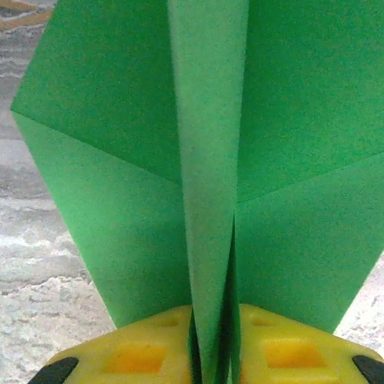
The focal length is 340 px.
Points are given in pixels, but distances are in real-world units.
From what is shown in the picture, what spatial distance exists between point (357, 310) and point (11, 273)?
0.104 m

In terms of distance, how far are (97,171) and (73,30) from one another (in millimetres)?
31

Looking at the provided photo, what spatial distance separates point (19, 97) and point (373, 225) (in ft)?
0.281

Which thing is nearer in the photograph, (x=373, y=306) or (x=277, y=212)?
(x=277, y=212)

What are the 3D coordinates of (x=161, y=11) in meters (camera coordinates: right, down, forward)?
(-0.007, -0.040, 0.075)

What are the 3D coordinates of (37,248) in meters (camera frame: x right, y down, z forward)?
(-0.041, 0.015, 0.093)

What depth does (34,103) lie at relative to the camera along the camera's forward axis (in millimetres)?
77

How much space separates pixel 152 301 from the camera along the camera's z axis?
85 millimetres

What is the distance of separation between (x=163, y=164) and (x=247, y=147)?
19mm

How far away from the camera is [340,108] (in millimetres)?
73

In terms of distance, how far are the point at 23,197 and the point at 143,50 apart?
0.048m

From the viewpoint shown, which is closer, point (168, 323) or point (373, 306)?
point (168, 323)

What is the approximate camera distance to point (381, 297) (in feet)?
0.353

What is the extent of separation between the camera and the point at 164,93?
0.076m

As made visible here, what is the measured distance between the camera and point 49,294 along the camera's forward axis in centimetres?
9.5

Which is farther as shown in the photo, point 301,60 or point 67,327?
point 67,327

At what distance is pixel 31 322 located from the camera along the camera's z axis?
0.315ft

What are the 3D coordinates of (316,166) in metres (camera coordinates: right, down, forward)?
(0.028, -0.006, 0.075)

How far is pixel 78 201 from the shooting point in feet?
0.262

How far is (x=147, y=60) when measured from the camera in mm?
76

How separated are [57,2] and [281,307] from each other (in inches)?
3.43
